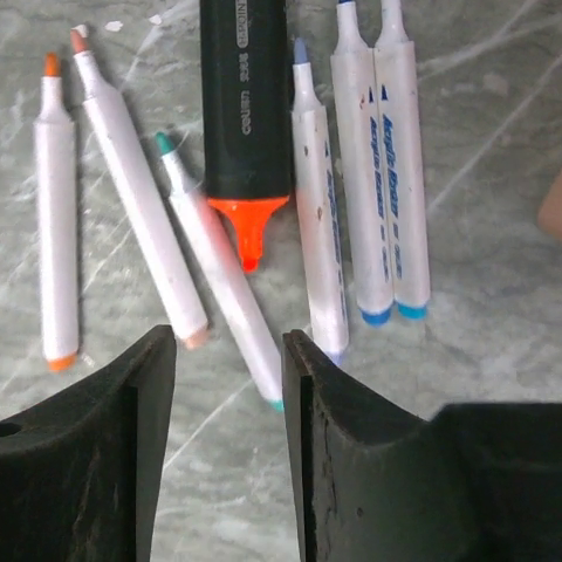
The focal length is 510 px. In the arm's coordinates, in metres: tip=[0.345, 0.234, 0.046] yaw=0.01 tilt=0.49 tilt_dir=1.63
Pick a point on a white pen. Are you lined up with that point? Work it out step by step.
White pen: at (105, 110)
Going straight down, the gripper lands at: (235, 292)
Error right in the picture ≈ -0.040 m
Error up in the picture ≈ 0.063 m
Picture right, in the arm's axes = (cos(yaw), sin(yaw)) = (cos(0.01), sin(0.01)) = (1.000, 0.010)
Picture up, in the arm's axes = (-sin(yaw), cos(yaw)) = (-0.010, 1.000)
Move = error right × picture right + error up × picture up = -0.040 × (1.000, 0.010) + 0.063 × (-0.010, 1.000) = (-0.041, 0.063) m
New position = tip + move = (0.345, 0.234) + (-0.041, 0.063) = (0.304, 0.297) m
Length of the move = √((-0.041)² + 0.063²) = 0.075 m
Lined up (within 0.02 m)? 0.075 ≥ 0.02, so no
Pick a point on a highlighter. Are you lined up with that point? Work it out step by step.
Highlighter: at (247, 93)
Going straight down, the gripper lands at: (235, 292)
Error right in the picture ≈ 0.005 m
Error up in the picture ≈ 0.068 m
Picture right, in the arm's axes = (cos(yaw), sin(yaw)) = (cos(0.01), sin(0.01)) = (1.000, 0.010)
Picture up, in the arm's axes = (-sin(yaw), cos(yaw)) = (-0.010, 1.000)
Move = error right × picture right + error up × picture up = 0.005 × (1.000, 0.010) + 0.068 × (-0.010, 1.000) = (0.004, 0.068) m
New position = tip + move = (0.345, 0.234) + (0.004, 0.068) = (0.349, 0.302) m
Length of the move = √(0.004² + 0.068²) = 0.068 m
Lined up (within 0.02 m)? 0.068 ≥ 0.02, so no
